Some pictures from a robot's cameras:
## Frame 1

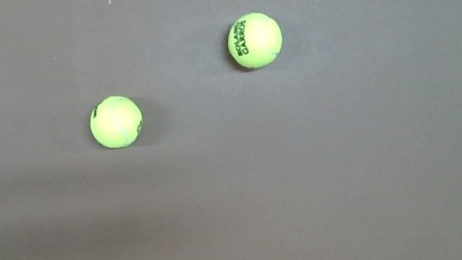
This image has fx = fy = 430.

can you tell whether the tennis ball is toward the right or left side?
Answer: Left.
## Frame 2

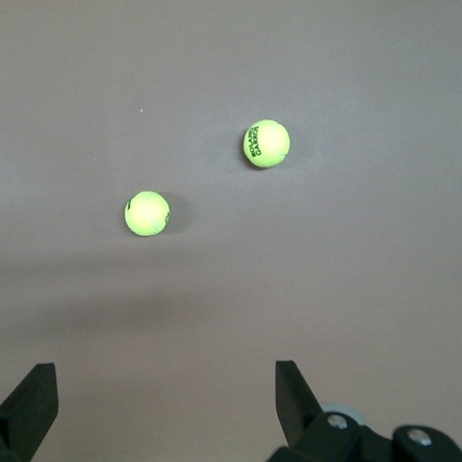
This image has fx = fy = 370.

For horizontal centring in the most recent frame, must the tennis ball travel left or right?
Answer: Right.
